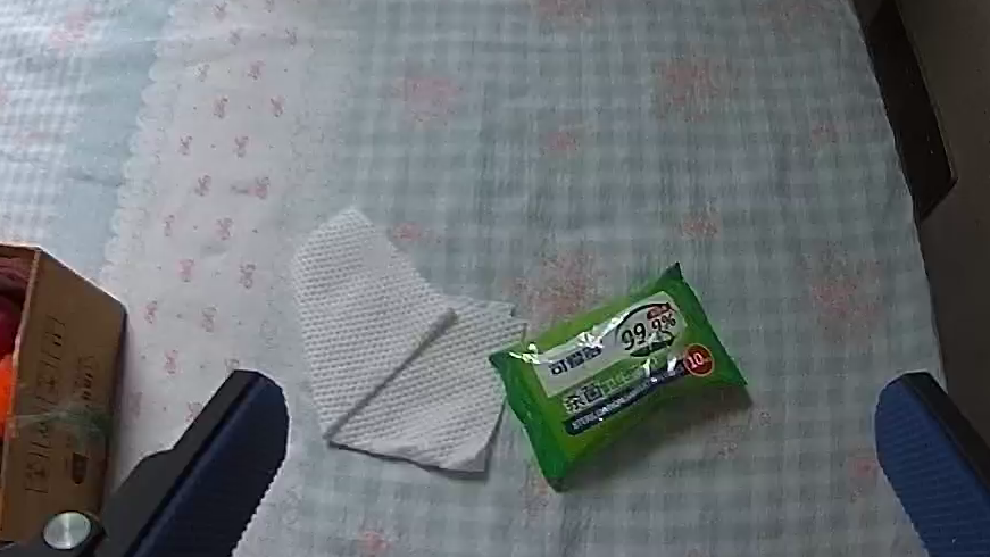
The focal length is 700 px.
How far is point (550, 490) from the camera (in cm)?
33.8
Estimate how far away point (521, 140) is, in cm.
43.4
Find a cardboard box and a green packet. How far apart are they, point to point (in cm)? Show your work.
Cardboard box: at (66, 356), depth ≈ 31.7 cm
Green packet: at (590, 376), depth ≈ 34.5 cm
Offset across the image ≈ 30.4 cm
Depth offset = 34.5 − 31.7 = 2.8 cm
Straight-line distance = √(offset across the image² + depth offset²) = √(30.4² + 2.8²) = 30.5 cm
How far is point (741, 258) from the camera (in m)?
0.40
